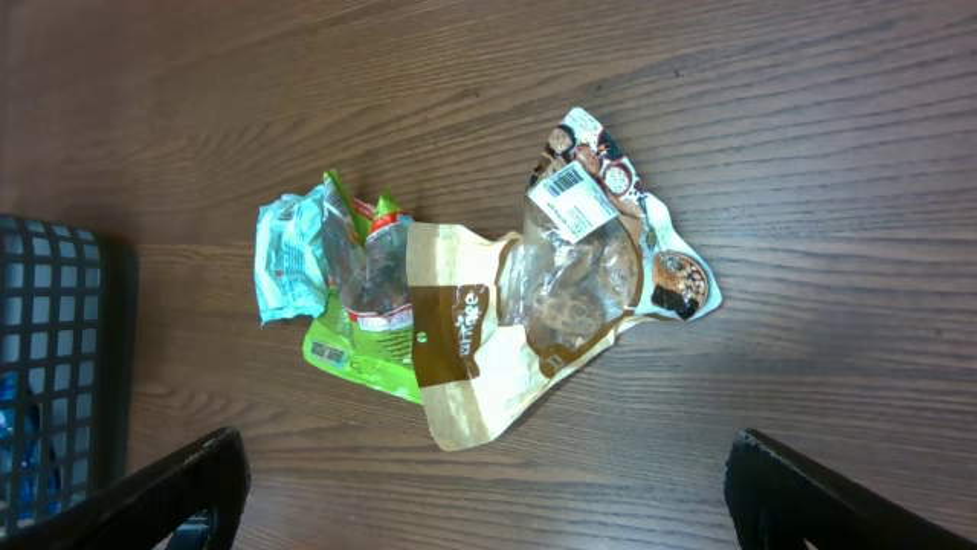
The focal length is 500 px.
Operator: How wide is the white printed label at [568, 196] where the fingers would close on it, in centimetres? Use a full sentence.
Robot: The width of the white printed label at [568, 196] is 4.5 centimetres.
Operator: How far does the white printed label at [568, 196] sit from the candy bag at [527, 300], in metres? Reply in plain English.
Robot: Straight-line distance, the candy bag at [527, 300] to the white printed label at [568, 196]: 0.073 metres.
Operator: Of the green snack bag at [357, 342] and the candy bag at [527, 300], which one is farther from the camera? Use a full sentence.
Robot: Of the pair the candy bag at [527, 300] and the green snack bag at [357, 342], the one farther out is the green snack bag.
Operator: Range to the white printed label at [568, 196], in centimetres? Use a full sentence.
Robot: The white printed label at [568, 196] sits 31.4 centimetres from the camera.
